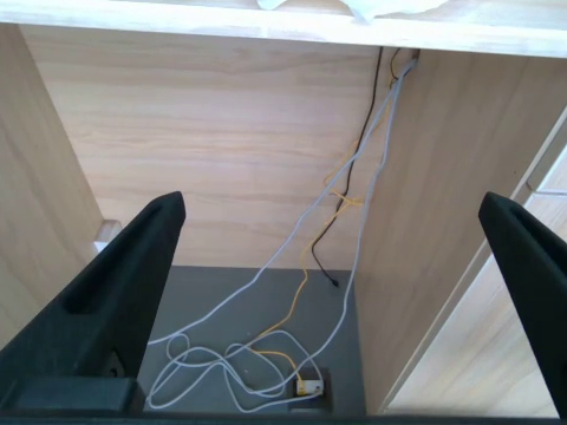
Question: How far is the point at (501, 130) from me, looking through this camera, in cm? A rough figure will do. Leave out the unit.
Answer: 43

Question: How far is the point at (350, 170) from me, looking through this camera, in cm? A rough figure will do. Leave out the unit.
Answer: 99

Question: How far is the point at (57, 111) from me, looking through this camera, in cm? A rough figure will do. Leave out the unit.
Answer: 93

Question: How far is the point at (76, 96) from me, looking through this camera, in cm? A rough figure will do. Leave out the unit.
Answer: 91

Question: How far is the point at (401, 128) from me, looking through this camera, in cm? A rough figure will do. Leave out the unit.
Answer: 81

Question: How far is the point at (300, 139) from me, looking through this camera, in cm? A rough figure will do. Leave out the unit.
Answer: 94

